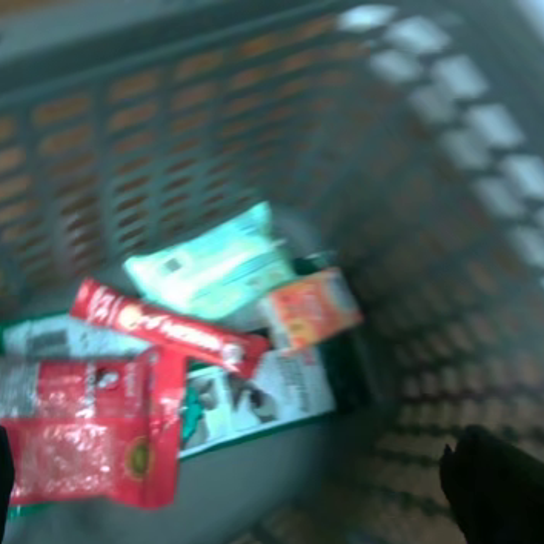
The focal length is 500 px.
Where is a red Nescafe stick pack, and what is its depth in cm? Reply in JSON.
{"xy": [228, 348], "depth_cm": 37.4}
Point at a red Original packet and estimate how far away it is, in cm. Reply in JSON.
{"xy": [85, 412], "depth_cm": 34.6}
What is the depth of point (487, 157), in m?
0.28
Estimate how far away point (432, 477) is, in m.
0.30
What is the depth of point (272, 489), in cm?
38.6
